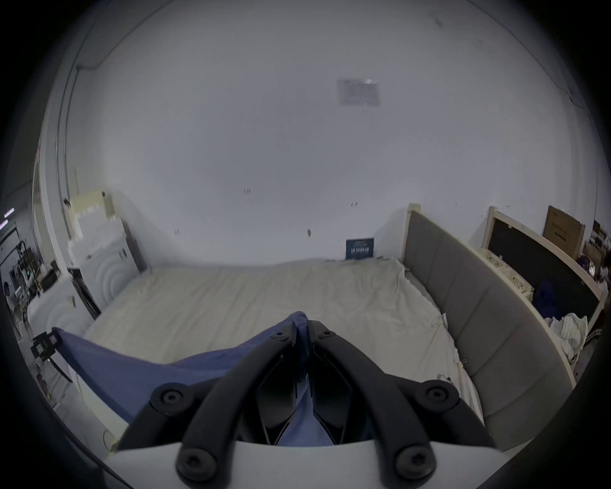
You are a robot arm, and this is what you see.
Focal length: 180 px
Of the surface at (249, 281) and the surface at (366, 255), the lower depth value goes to the surface at (249, 281).
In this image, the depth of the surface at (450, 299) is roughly 48.7 cm.
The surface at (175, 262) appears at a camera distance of 121.6 cm.
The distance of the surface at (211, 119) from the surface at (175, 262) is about 108.7 cm.
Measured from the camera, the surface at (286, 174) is 94.4 cm away.
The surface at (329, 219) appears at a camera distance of 104.7 cm.
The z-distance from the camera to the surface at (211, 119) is 79.3 cm.
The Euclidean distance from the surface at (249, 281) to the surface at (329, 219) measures 58.4 cm.
